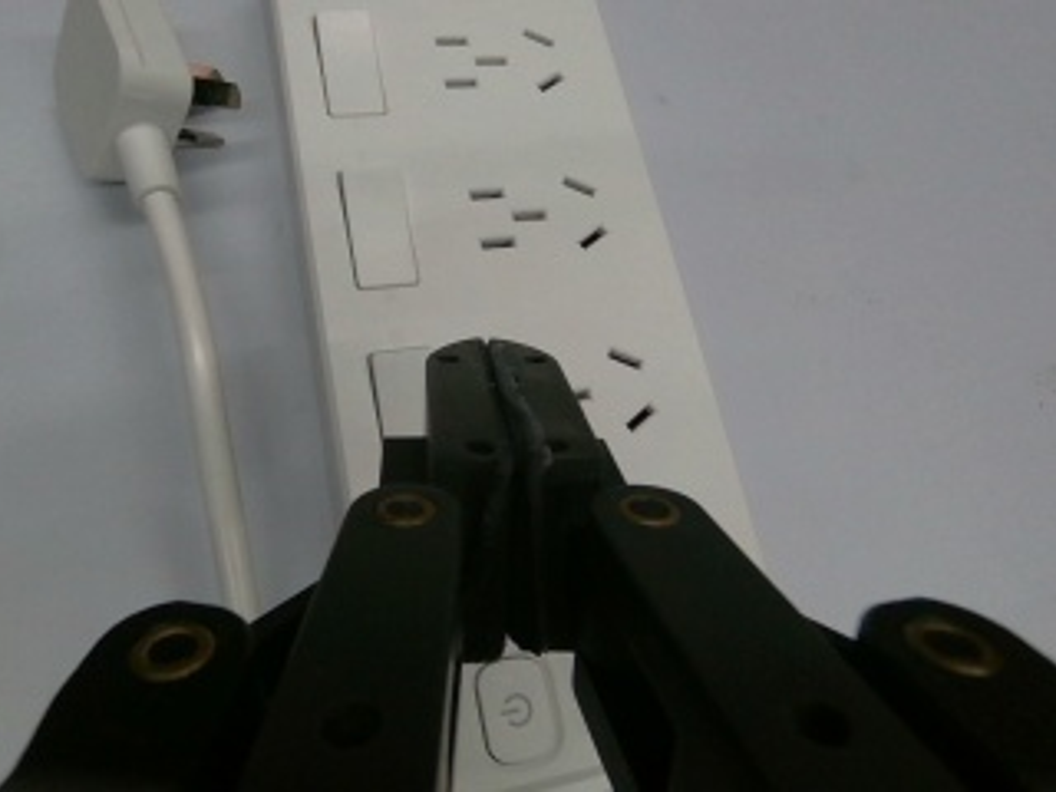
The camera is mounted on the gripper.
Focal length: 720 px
### If I put my fingers on the left side of the white plug, from the camera's view, are they between the white plug and the white rocker switch? Return JSON.
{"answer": "no"}

### If this shot were printed on clear film and looked at from the back, would the power button near (516, 711) appear on the left or right of the white plug? Return JSON.
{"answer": "left"}

